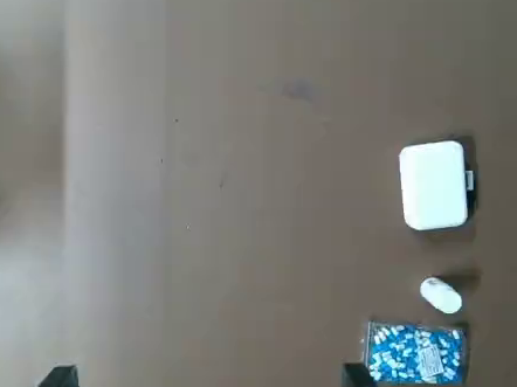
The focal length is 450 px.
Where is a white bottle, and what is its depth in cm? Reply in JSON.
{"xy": [443, 298], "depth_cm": 56.7}
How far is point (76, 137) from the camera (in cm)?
59.3
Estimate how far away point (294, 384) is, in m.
0.631
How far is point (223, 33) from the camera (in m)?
0.574
